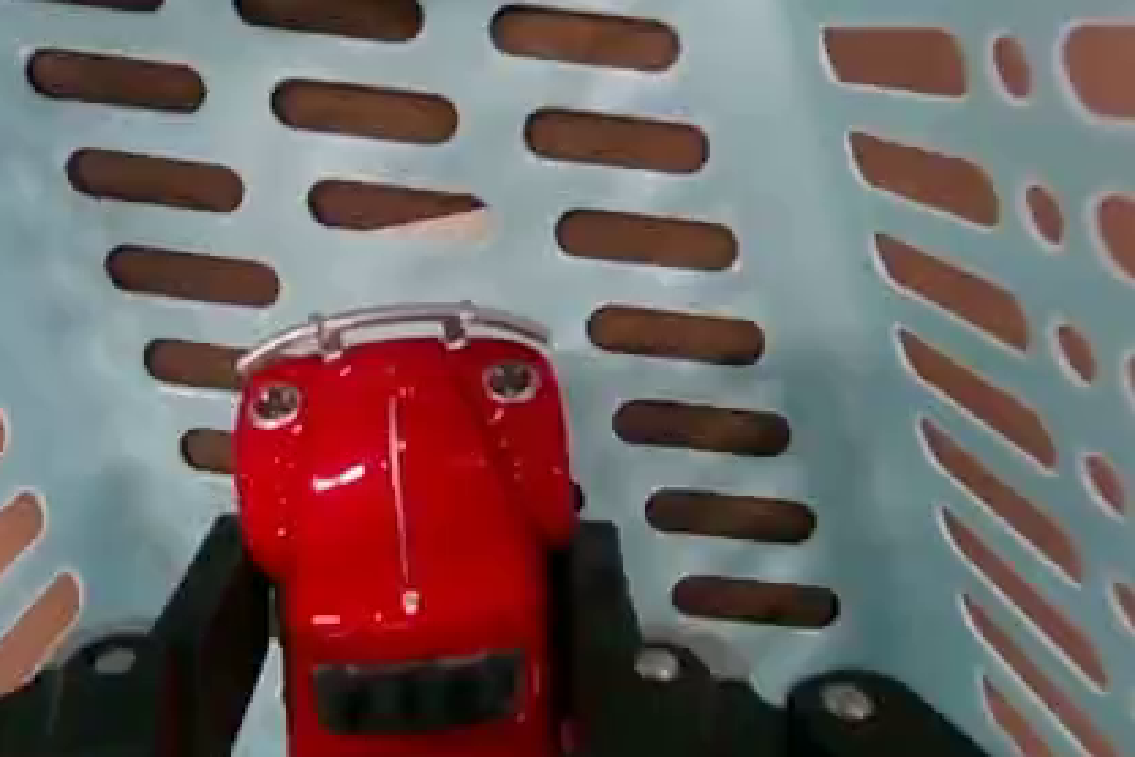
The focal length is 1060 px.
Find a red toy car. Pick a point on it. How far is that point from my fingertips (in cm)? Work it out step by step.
Where the fingertips would meet: pixel (419, 570), depth ≈ 15.6 cm
Red toy car: pixel (401, 456), depth ≈ 13.0 cm
Ahead = object depth - fingertip depth = 13.0 - 15.6 = -2.6 cm
Right of the fingertips ≈ -0.1 cm
Down from the fingertips ≈ -2.3 cm
Total distance = sqrt(ahead^2 + right^2 + down^2) = sqrt((-2.6)^2 + (-0.1)^2 + (-2.3)^2) = 3.5 cm
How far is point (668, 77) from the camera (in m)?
0.213
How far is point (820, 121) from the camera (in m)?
0.207
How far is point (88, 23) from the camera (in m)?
0.214
